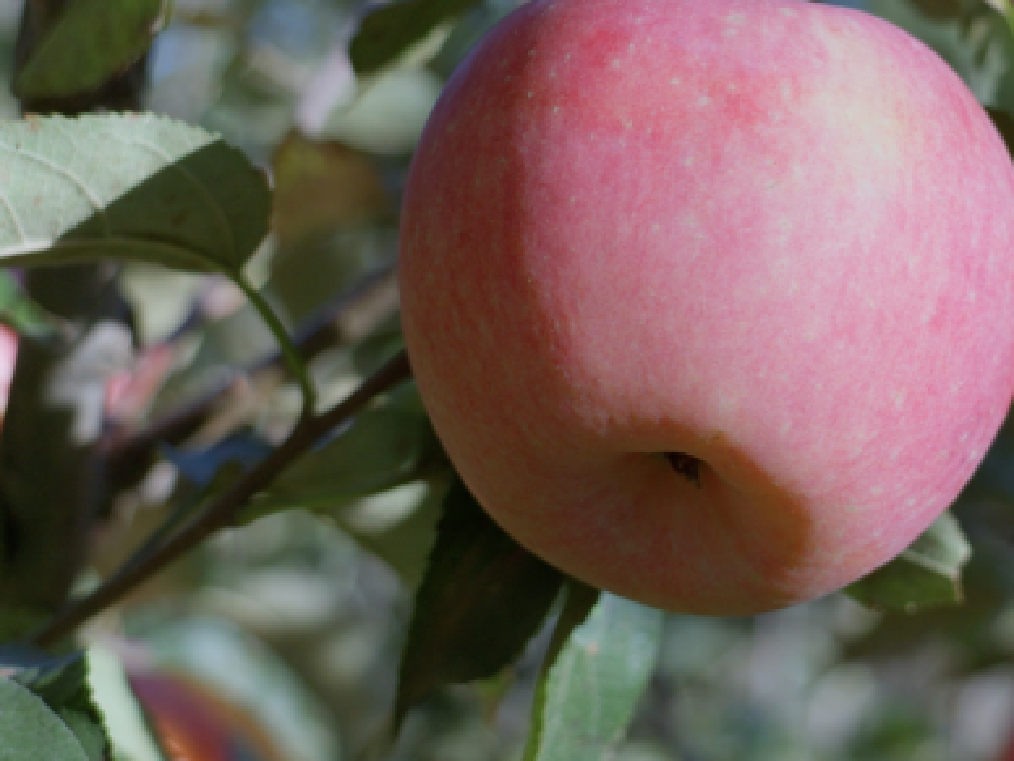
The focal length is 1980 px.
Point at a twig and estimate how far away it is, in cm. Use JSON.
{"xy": [223, 503], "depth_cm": 29.2}
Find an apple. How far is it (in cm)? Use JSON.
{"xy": [714, 286], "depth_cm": 22.7}
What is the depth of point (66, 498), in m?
0.326
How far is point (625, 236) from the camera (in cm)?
22.9
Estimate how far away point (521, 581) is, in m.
0.287
